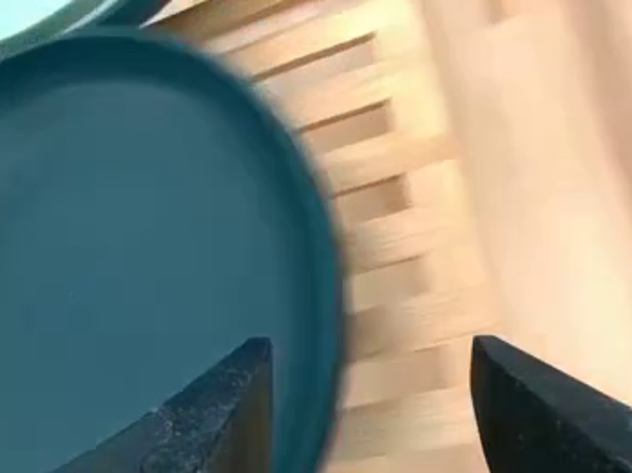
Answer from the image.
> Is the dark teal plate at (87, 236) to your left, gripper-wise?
Yes.
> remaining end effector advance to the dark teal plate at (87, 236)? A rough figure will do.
Approx. 9 cm.
